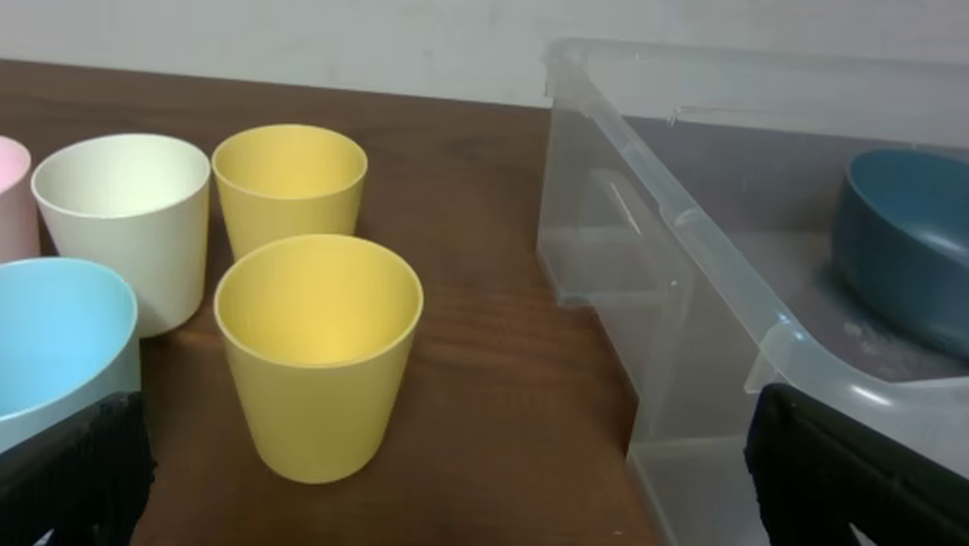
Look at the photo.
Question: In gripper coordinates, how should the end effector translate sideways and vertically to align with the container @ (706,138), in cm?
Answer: 17.5 cm right / 7.2 cm down.

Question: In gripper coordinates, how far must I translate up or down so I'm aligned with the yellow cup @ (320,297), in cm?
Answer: 8.6 cm down.

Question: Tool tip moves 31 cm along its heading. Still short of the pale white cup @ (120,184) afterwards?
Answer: No.

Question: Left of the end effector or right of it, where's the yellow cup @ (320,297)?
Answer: Left.

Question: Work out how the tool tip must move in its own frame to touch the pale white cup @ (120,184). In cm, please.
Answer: 16.4 cm left / 6.4 cm down / 22.3 cm forward.

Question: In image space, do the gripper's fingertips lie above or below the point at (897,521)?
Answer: Above.

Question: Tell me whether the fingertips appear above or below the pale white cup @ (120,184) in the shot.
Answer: Below.

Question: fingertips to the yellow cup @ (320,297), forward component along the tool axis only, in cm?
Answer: 15.5 cm.

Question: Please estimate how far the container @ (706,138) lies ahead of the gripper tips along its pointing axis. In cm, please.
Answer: 31.4 cm.

